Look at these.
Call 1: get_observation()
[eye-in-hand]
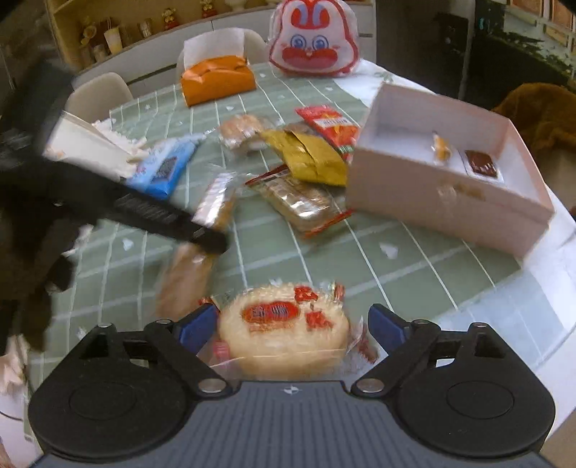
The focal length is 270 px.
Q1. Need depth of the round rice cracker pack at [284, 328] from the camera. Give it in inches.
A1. 4.7

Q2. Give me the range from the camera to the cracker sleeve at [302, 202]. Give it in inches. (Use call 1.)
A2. 9.5

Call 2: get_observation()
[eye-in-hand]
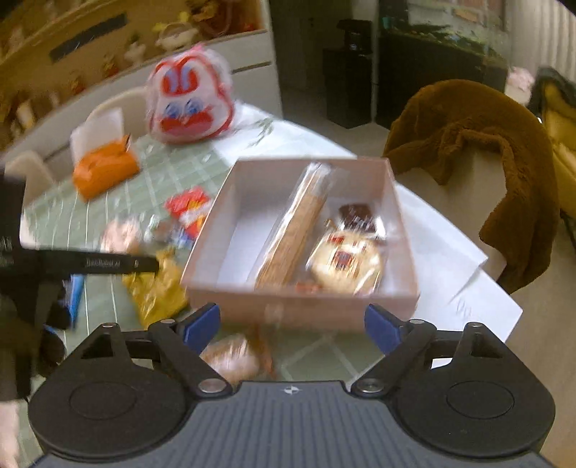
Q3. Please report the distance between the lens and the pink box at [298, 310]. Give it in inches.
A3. 8.4

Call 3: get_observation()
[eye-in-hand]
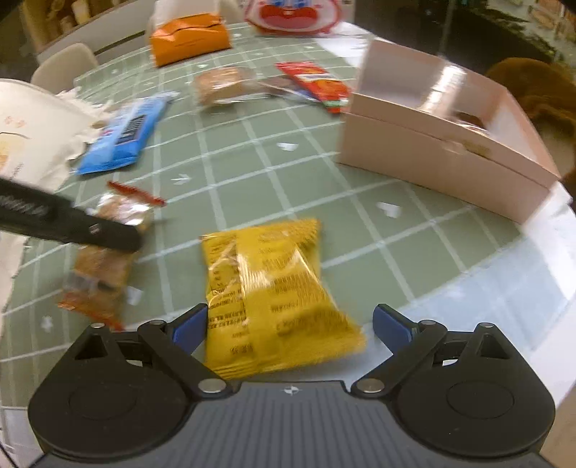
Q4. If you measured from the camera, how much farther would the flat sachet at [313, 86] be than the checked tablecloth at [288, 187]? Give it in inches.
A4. 2.7

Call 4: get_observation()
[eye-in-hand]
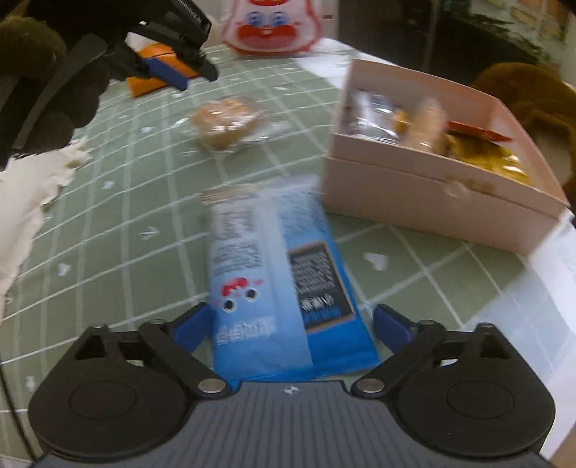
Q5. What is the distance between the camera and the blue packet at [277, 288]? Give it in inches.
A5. 5.6

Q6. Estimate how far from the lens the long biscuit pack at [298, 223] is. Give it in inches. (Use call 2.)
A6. 10.9

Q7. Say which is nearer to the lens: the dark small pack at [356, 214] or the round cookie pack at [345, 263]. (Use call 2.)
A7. round cookie pack

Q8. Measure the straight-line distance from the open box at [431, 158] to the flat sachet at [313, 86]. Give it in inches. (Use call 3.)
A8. 6.9

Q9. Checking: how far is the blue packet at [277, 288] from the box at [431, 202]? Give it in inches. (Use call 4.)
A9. 4.6

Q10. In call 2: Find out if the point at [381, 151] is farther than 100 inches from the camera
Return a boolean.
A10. False

